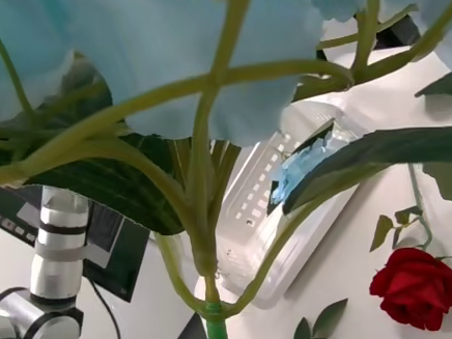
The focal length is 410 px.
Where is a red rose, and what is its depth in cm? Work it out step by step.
Pixel: (421, 289)
Opposite edges: (394, 319), (439, 260)
Apparent span = √((439 - 394)² + (319 - 260)²) = 74 px
Real span ≈ 8.4 cm
Distance = focal length × real span / apparent span = 410 × 8.4 / 74 = 46.5 cm
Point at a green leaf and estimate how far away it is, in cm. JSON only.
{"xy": [330, 317], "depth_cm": 60.1}
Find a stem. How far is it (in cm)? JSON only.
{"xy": [414, 181], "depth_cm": 58.8}
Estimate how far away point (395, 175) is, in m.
0.63
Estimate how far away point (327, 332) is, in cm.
59.4
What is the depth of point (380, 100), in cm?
76.6
